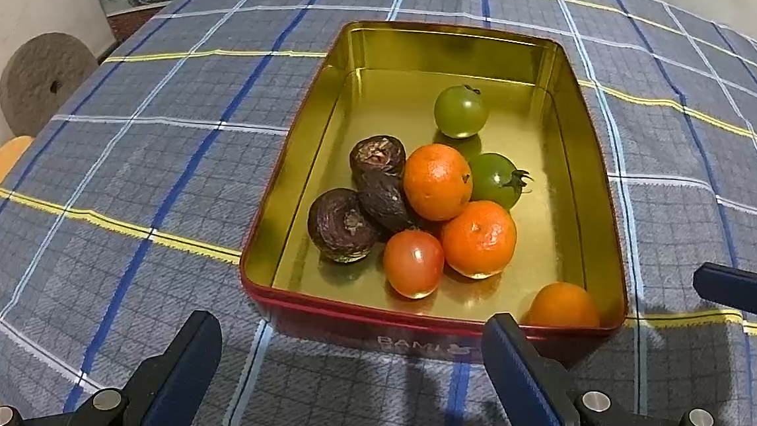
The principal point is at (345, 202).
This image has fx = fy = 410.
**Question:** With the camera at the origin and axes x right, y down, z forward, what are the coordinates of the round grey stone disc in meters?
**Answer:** (-1.143, -0.470, 1.157)

